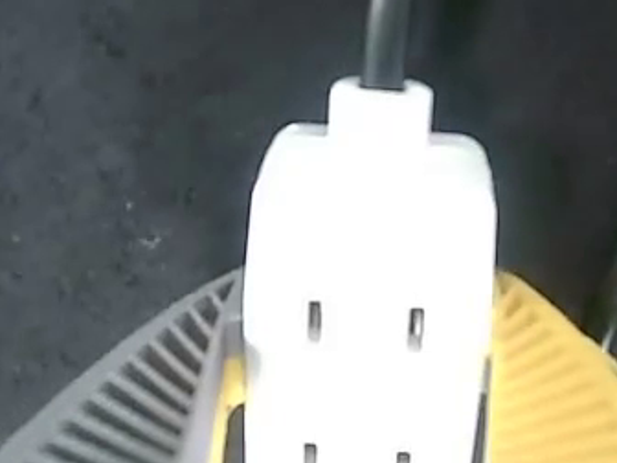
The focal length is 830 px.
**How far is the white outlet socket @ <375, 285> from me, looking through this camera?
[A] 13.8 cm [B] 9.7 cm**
[B] 9.7 cm

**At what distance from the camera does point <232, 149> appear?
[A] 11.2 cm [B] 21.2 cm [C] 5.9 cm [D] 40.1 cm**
[A] 11.2 cm

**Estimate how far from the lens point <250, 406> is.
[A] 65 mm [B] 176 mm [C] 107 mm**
[C] 107 mm

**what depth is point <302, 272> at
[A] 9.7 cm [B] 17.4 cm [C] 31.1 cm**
[A] 9.7 cm

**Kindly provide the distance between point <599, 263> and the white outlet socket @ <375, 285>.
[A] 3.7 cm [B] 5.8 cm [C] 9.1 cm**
[A] 3.7 cm

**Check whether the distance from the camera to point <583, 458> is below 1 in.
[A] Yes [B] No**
[B] No

